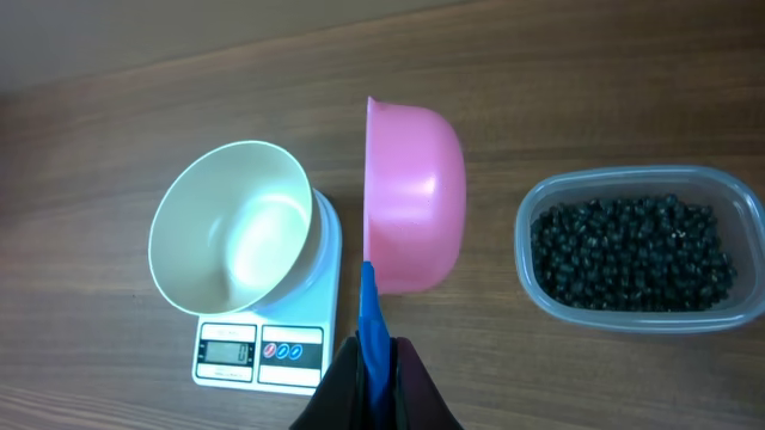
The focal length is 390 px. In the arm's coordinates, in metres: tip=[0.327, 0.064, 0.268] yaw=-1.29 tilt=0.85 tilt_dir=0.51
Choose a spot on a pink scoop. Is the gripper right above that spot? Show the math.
Pink scoop: at (415, 163)
Spot straight below the gripper: (458, 369)
Error right in the image ≈ 0.011 m (as if seen from straight overhead; perspective puts the point's pixel left of the landing spot)
Error up in the image ≈ 0.052 m
Image right, in the arm's axes = (cos(yaw), sin(yaw)) = (cos(-1.29), sin(-1.29)) = (0.277, -0.961)
Image up, in the arm's axes = (-sin(yaw), cos(yaw)) = (0.961, 0.277)
Move = error right * image right + error up * image up = 0.011 * (0.277, -0.961) + 0.052 * (0.961, 0.277) = (0.053, 0.004) m
Goal = tip + move = (0.327, 0.064) + (0.053, 0.004) = (0.380, 0.068) m
Distance to move = sqrt(0.053^2 + 0.004^2) = 0.053 m
Lined up (within 0.02 m)? 0.053 >= 0.02, so no
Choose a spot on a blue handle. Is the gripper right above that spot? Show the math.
Blue handle: at (373, 330)
Spot straight below the gripper: (458, 369)
Error right in the image ≈ 0.003 m
Error up in the image ≈ 0.004 m
Image right, in the arm's axes = (cos(yaw), sin(yaw)) = (cos(-1.29), sin(-1.29)) = (0.277, -0.961)
Image up, in the arm's axes = (-sin(yaw), cos(yaw)) = (0.961, 0.277)
Move = error right * image right + error up * image up = 0.003 * (0.277, -0.961) + 0.004 * (0.961, 0.277) = (0.005, -0.002) m
Goal = tip + move = (0.327, 0.064) + (0.005, -0.002) = (0.332, 0.062) m
Distance to move = sqrt(0.005^2 + (-0.002)^2) = 0.005 m
Lined up (within 0.02 m)? 0.005 < 0.02, so yes
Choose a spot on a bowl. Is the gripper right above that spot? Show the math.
Bowl: at (702, 185)
Spot straight below the gripper: (458, 369)
Error right in the image ≈ 0.193 m
Error up in the image ≈ 0.125 m
Image right, in the arm's axes = (cos(yaw), sin(yaw)) = (cos(-1.29), sin(-1.29)) = (0.277, -0.961)
Image up, in the arm's axes = (-sin(yaw), cos(yaw)) = (0.961, 0.277)
Move = error right * image right + error up * image up = 0.193 * (0.277, -0.961) + 0.125 * (0.961, 0.277) = (0.174, -0.151) m
Goal = tip + move = (0.327, 0.064) + (0.174, -0.151) = (0.501, -0.087) m
Distance to move = sqrt(0.174^2 + (-0.151)^2) = 0.230 m
Lined up (within 0.02 m)? 0.230 >= 0.02, so no
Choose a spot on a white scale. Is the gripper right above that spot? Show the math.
White scale: at (264, 346)
Spot straight below the gripper: (458, 369)
Error right in the image ≈ -0.186 m
Error up in the image ≈ 0.020 m
Image right, in the arm's axes = (cos(yaw), sin(yaw)) = (cos(-1.29), sin(-1.29)) = (0.277, -0.961)
Image up, in the arm's axes = (-sin(yaw), cos(yaw)) = (0.961, 0.277)
Move = error right * image right + error up * image up = -0.186 * (0.277, -0.961) + 0.020 * (0.961, 0.277) = (-0.032, 0.184) m
Goal = tip + move = (0.327, 0.064) + (-0.032, 0.184) = (0.295, 0.248) m
Distance to move = sqrt((-0.032)^2 + 0.184^2) = 0.187 m
Lined up (within 0.02 m)? 0.187 >= 0.02, so no
